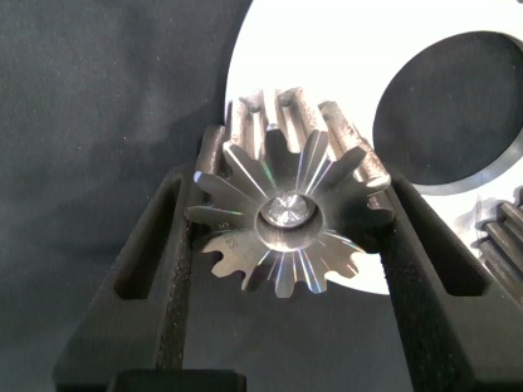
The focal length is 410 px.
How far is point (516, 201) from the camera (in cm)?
13.1
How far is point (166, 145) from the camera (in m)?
0.133
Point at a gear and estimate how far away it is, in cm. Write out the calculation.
Pixel: (286, 211)
Edge pixels: (280, 295), (297, 89)
Apparent span = √((297 - 280)² + (295 - 89)²) = 207 px
Real span ≈ 5.7 cm
Distance = focal length · real span / apparent span = 410 · 5.7 / 207 = 11.3 cm
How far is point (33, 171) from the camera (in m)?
0.138
